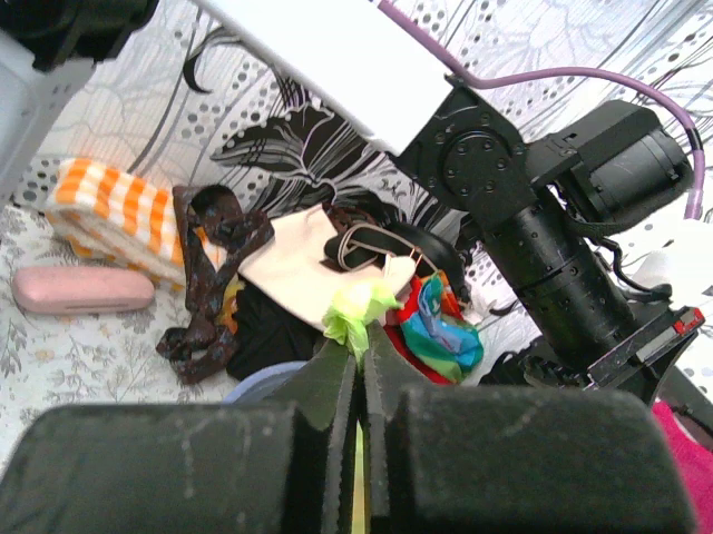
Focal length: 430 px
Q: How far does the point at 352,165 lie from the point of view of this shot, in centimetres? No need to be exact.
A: 82cm.
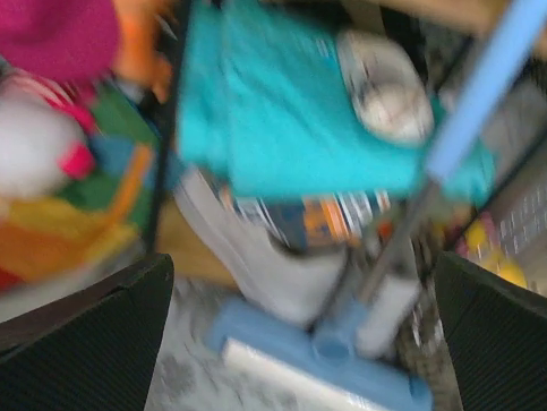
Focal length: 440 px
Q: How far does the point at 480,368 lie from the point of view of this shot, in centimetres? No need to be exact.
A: 11cm.
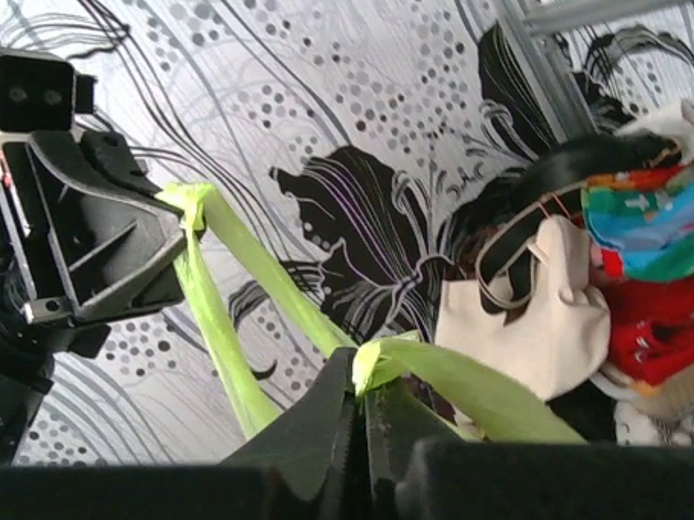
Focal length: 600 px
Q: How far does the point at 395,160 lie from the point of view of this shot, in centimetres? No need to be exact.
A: 85cm.
